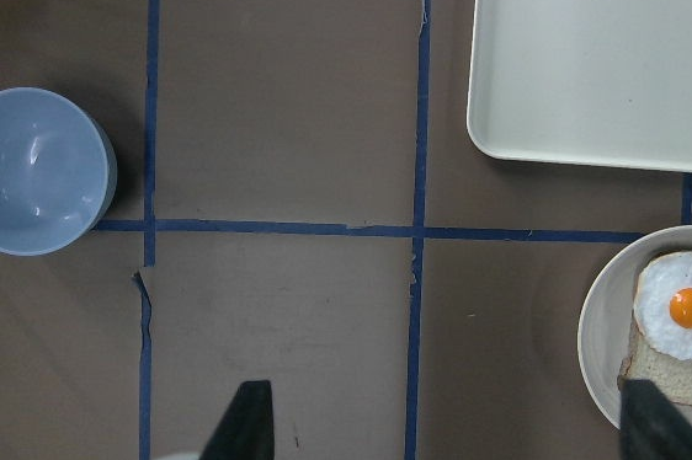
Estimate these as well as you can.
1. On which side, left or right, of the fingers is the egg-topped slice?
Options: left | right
right
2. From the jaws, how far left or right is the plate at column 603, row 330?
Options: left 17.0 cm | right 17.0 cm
right 17.0 cm
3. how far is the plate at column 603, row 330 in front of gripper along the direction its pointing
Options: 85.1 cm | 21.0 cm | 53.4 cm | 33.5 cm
33.5 cm
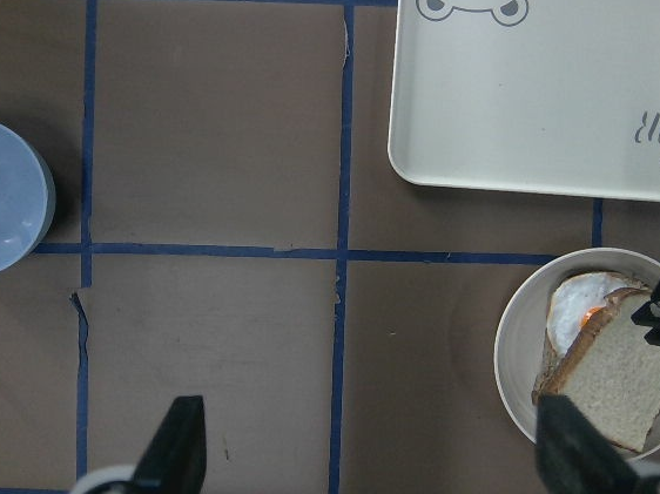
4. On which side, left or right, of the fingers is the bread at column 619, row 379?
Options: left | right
right
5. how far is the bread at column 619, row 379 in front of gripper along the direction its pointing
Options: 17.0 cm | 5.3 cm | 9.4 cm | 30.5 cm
30.5 cm
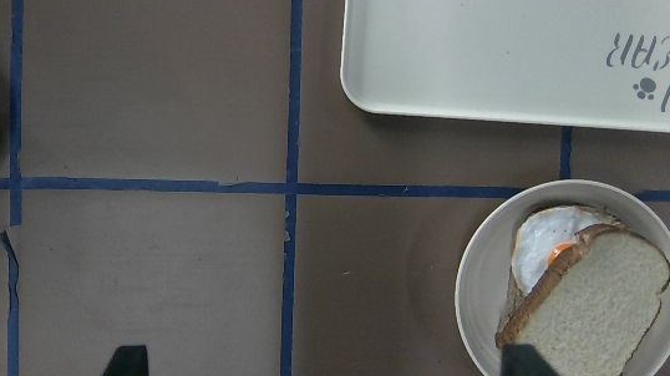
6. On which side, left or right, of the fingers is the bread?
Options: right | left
right
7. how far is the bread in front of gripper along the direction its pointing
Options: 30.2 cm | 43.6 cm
30.2 cm
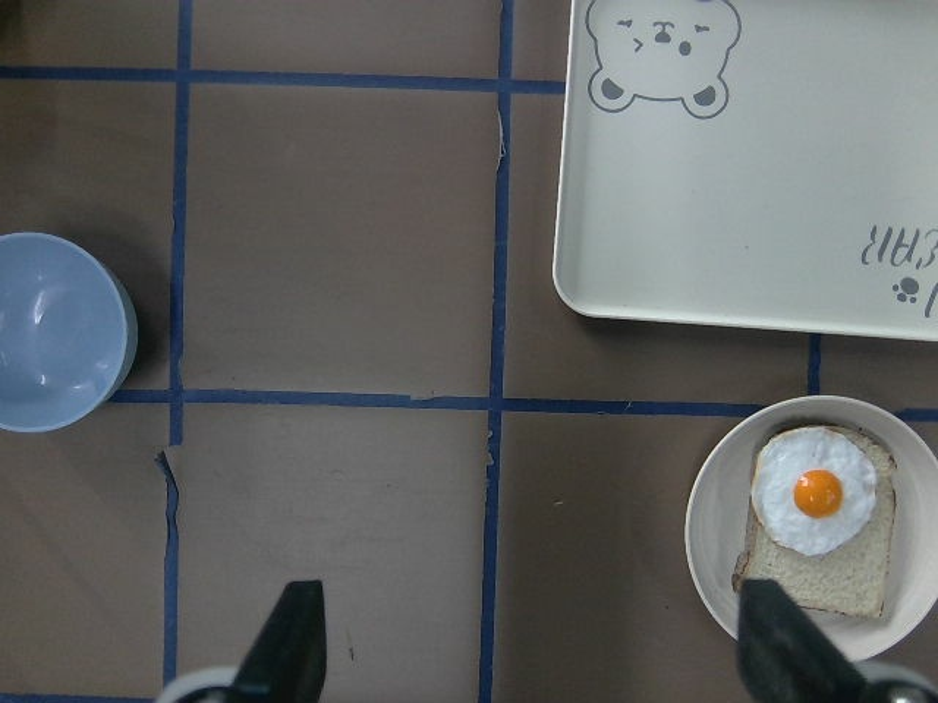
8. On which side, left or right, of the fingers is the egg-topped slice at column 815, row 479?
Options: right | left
right
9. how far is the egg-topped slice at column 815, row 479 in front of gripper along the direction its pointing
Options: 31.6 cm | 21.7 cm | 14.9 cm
31.6 cm
